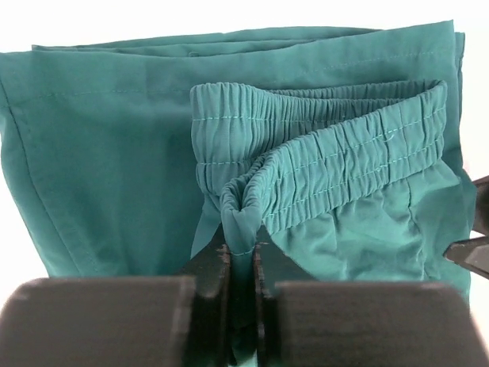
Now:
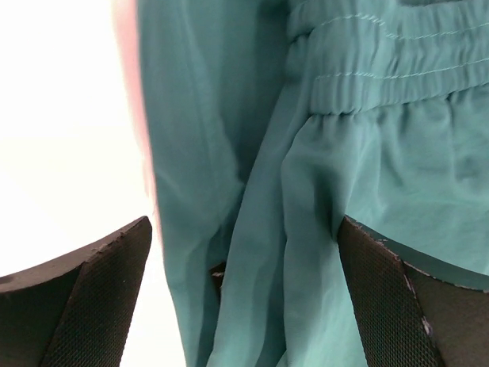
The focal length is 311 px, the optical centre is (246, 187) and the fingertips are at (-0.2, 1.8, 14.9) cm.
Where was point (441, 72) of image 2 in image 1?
[325, 192]
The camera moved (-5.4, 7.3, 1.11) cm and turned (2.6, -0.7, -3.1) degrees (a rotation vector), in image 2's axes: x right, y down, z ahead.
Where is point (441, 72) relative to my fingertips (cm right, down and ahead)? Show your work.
Same point in image 1: (325, 192)
Lens distortion: small
Without the rotation = (325, 192) rotated by (-2.6, 0.7, 3.1) degrees = (328, 211)
Shift in y = 211 - 72 = 139 px
Pixels from centre = 211 - 187 = 24 px
Depth = (focal length * move down - pixels from centre * move ahead) / shift = (311 * 7.3 - 24 * 1.11) / 139 = (2270.3 - 26.64) / 139 = 2243.66 / 139 = 16.1 cm
Right of the camera = (x - centre x) * depth / focal length = (441 - 246) * 16.1 / 311 = 10.1 cm
Down from the camera = (y - centre y) * depth / focal length = (72 - 187) * 16.1 / 311 = -6.0 cm
Offset = (right, down, depth) - fingertips = (10.1, -6.0, 16.1) - (-0.2, 1.8, 14.9) = (10.3, -7.8, 1.2) cm
If I closed now, would that point be between the fingertips? no
